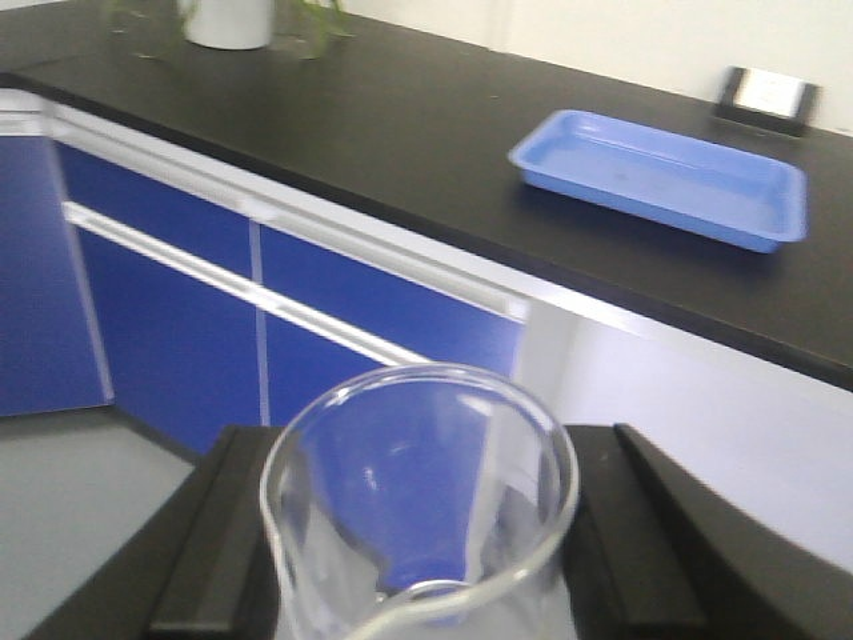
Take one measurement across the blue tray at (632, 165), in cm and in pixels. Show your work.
Real size ~ 33.7 cm
Endpoints: (529, 135), (805, 217)
Apparent size = sqrt((805 - 529)**2 + (217 - 135)**2) = 288 px
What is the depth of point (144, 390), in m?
1.240
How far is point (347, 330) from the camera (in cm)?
90.6
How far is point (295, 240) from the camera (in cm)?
87.1
